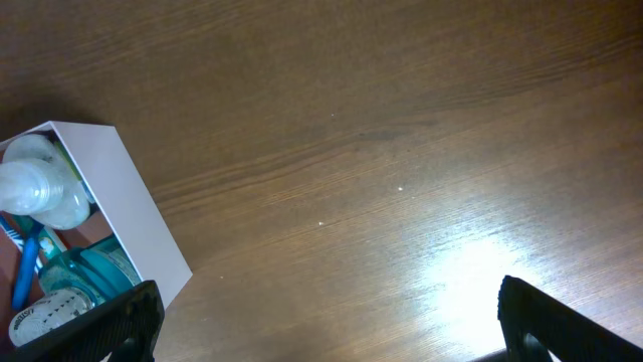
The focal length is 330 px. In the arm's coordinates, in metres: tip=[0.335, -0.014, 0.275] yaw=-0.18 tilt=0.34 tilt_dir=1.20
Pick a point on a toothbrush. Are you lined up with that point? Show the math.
Toothbrush: pixel (16, 239)
Where the gripper would land: (303, 185)
Error right in the picture ≈ -0.309 m
Error up in the picture ≈ -0.057 m
Picture right, in the arm's axes = (cos(yaw), sin(yaw)) = (cos(-0.18), sin(-0.18)) = (0.984, -0.179)
Picture up, in the arm's axes = (-sin(yaw), cos(yaw)) = (0.179, 0.984)
Move = error right · picture right + error up · picture up = -0.309 · (0.984, -0.179) + (-0.057) · (0.179, 0.984) = (-0.314, -0.001) m
New position = tip + move = (0.335, -0.014) + (-0.314, -0.001) = (0.021, -0.015) m
Length of the move = √((-0.314)² + (-0.001)²) = 0.314 m
Lined up (within 0.02 m)? 0.314 ≥ 0.02, so no
